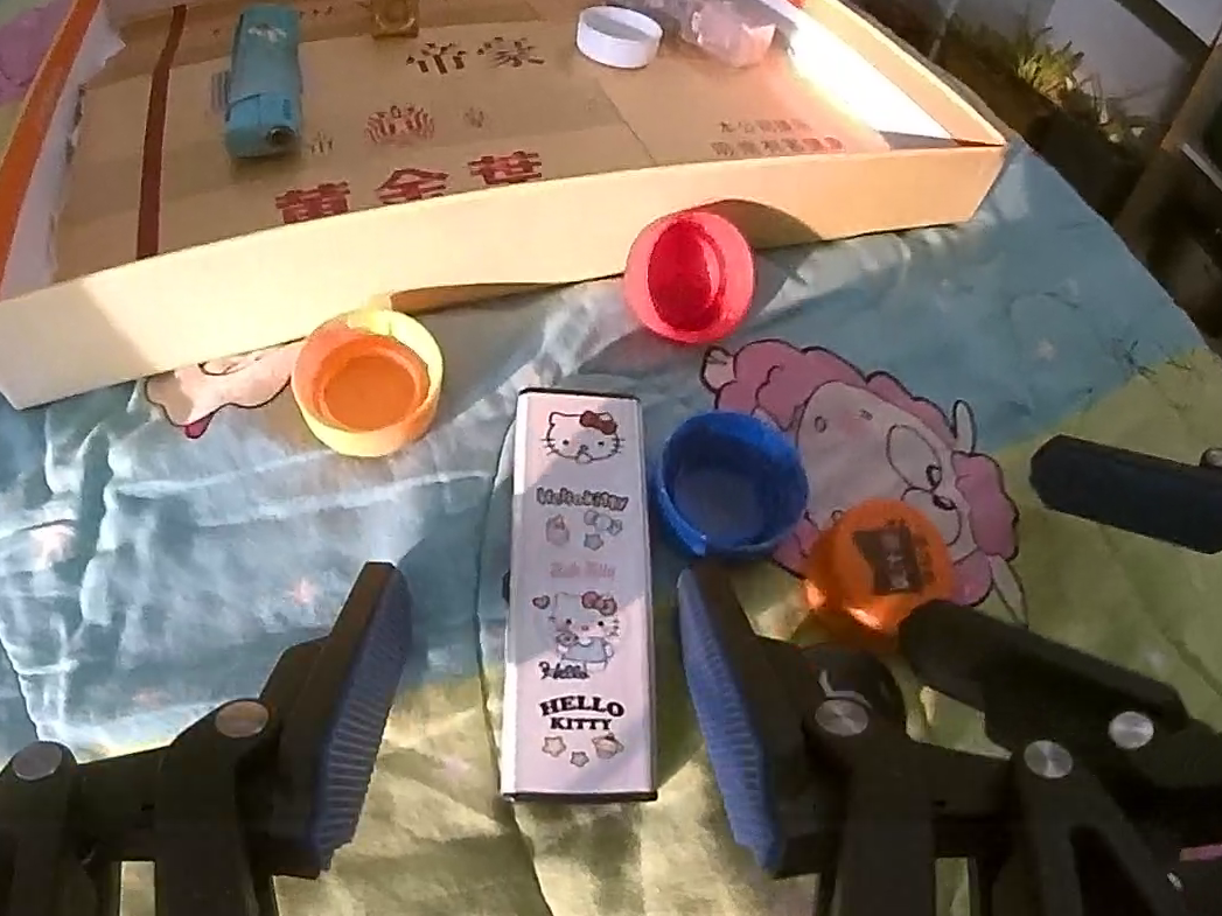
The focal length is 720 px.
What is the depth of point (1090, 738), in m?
0.077
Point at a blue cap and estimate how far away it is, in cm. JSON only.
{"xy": [732, 486], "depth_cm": 14.1}
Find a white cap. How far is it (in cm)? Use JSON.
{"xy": [618, 36], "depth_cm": 24.0}
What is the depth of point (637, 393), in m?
0.156
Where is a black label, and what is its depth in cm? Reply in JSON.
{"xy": [878, 561], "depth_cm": 12.3}
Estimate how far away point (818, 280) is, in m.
0.181
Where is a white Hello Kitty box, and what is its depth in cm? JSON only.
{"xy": [580, 596], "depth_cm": 11.8}
